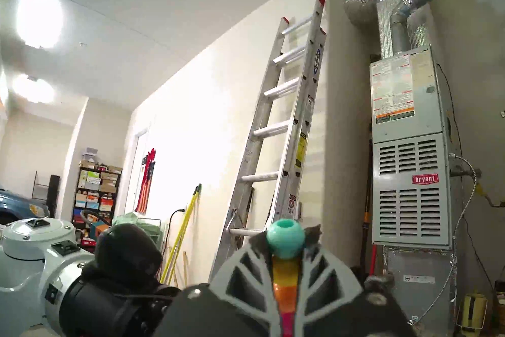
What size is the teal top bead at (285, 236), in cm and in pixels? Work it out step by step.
Physical size ≈ 1.6 cm
Endpoints: (279, 220), (294, 257)
Size in pixels = √((294 − 279)² + (257 − 220)²) = 40 px
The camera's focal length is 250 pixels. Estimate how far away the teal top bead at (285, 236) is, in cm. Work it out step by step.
Distance = focal length × physical size ÷ size in pixels = 250 × 1.6 ÷ 40 = 10.0 cm
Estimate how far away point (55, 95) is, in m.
3.893
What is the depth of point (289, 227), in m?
0.101
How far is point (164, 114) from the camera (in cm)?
329.0
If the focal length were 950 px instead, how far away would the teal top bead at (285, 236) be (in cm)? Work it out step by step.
Distance = focal length × physical size ÷ size in pixels = 950 × 1.6 ÷ 40 = 38.0 cm
